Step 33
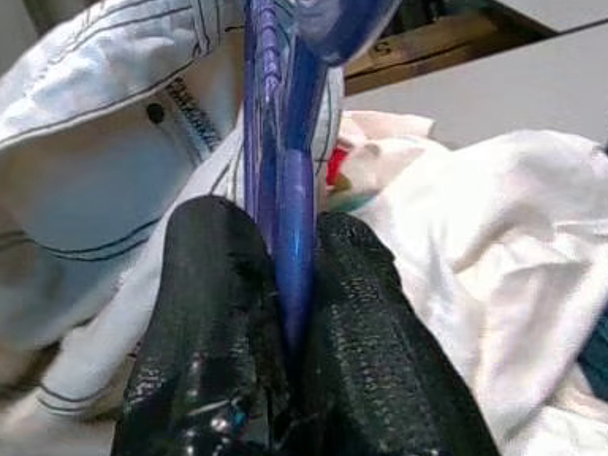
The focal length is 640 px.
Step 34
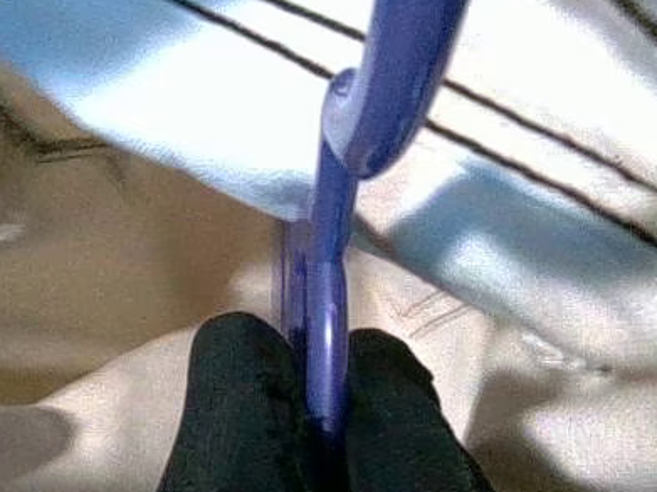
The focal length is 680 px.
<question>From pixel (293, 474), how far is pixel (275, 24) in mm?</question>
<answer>62 mm</answer>
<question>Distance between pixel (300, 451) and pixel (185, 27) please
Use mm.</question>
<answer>63 mm</answer>
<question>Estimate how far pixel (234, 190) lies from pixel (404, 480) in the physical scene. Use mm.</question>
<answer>51 mm</answer>
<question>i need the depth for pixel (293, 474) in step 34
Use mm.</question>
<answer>63 mm</answer>
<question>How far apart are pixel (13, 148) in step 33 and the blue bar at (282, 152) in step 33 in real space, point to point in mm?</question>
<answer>186 mm</answer>
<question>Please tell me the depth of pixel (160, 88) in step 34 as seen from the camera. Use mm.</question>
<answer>100 mm</answer>
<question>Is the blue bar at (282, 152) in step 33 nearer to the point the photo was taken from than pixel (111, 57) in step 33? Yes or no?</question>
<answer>Yes</answer>
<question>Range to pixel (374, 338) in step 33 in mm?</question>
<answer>69 mm</answer>
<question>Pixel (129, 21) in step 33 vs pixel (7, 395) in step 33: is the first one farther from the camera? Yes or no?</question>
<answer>No</answer>
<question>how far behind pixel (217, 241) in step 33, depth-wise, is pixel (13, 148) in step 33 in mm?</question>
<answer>155 mm</answer>
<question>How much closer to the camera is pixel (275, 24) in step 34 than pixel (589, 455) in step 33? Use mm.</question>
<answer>179 mm</answer>
